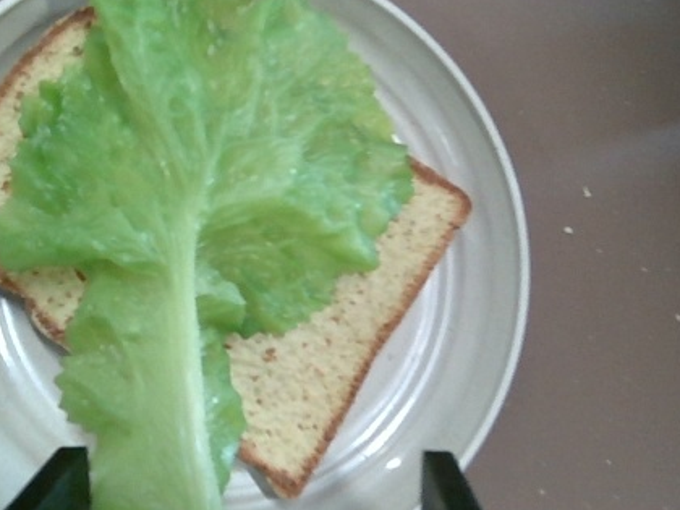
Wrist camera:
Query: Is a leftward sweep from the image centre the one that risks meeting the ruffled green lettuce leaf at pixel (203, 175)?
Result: yes
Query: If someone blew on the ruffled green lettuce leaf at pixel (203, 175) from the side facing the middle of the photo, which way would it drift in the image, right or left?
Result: left
